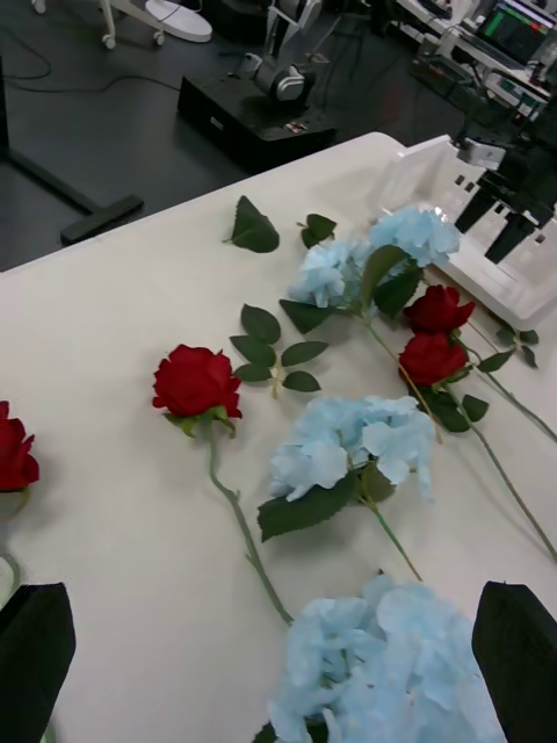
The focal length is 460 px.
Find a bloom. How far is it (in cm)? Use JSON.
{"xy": [186, 383], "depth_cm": 41.4}
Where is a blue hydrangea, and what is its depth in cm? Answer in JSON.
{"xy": [327, 439], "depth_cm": 41.4}
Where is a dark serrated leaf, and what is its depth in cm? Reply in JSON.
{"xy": [275, 517], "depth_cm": 37.6}
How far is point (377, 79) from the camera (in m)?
3.965
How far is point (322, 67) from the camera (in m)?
3.527
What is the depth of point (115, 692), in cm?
30.9
